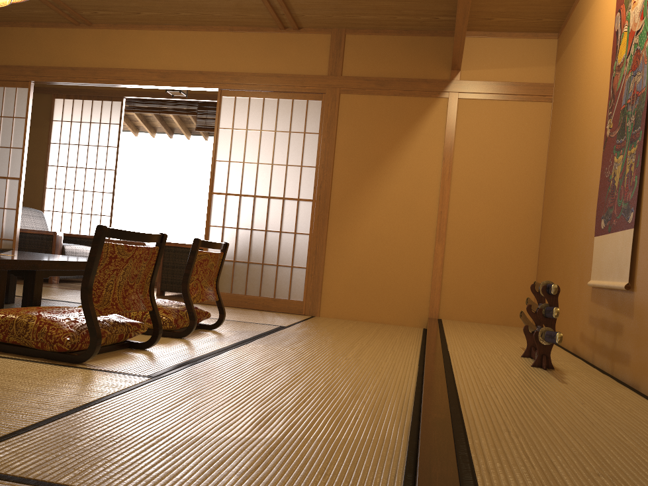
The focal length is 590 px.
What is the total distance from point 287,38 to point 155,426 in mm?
4309

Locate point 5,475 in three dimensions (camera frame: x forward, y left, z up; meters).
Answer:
(1.17, 0.64, -0.47)

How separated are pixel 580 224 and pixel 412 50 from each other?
228cm

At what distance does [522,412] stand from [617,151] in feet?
5.52

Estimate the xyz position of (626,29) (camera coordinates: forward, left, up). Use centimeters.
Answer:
(291, -149, 105)

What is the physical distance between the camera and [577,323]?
3.33 metres

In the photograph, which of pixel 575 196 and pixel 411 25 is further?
pixel 411 25

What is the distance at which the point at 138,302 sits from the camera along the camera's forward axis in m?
2.57

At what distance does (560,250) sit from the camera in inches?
156

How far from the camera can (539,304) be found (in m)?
2.87

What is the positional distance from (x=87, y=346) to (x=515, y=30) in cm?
413

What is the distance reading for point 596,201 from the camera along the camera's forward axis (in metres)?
3.19

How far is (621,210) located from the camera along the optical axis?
2687 mm

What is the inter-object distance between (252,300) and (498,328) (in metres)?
2.09

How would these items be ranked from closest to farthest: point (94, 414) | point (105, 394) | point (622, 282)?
point (94, 414) → point (105, 394) → point (622, 282)

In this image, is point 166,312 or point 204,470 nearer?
point 204,470

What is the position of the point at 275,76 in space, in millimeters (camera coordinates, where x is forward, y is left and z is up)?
(5199, 425, 1464)

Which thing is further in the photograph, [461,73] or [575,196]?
[461,73]

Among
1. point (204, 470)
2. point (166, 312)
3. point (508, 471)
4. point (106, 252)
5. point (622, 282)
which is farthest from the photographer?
point (166, 312)

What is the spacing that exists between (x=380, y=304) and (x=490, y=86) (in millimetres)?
2024

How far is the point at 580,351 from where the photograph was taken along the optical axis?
3.20 meters

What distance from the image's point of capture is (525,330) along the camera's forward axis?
296cm

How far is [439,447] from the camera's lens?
1305 mm
